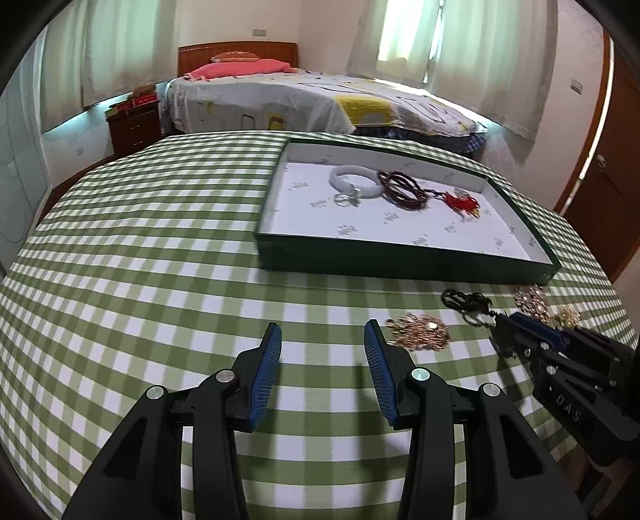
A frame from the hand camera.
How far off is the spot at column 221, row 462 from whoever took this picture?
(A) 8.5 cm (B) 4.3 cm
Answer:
B
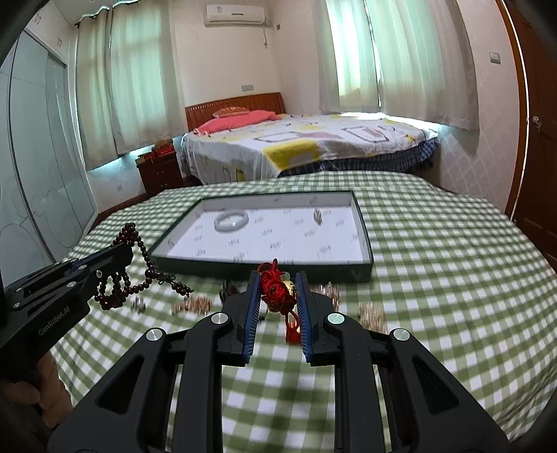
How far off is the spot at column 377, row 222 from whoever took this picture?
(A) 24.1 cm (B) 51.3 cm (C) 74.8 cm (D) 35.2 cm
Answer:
D
